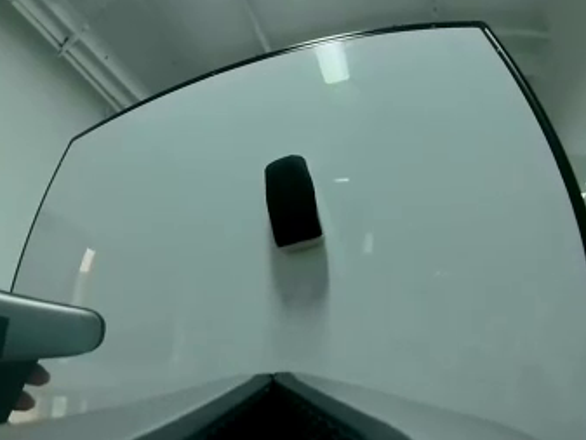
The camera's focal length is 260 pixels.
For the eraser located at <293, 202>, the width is 57 millimetres.
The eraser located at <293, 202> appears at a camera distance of 280 millimetres.
